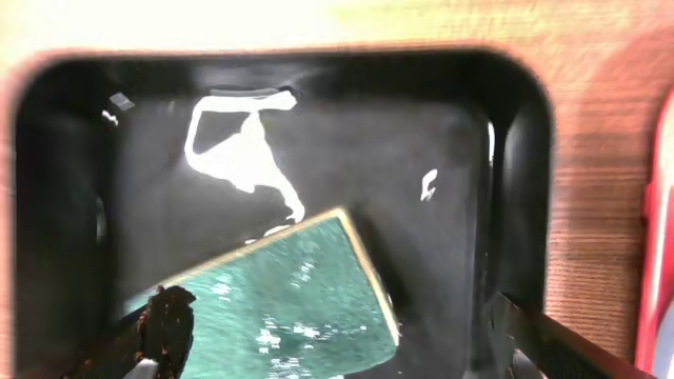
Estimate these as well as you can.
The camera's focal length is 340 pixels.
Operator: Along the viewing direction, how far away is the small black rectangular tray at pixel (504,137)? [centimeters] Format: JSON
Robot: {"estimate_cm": 13.5}
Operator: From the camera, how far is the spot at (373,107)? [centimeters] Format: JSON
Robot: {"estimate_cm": 14.5}
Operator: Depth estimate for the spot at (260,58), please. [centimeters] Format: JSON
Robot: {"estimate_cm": 12.1}
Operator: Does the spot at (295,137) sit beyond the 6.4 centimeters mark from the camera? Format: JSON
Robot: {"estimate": true}
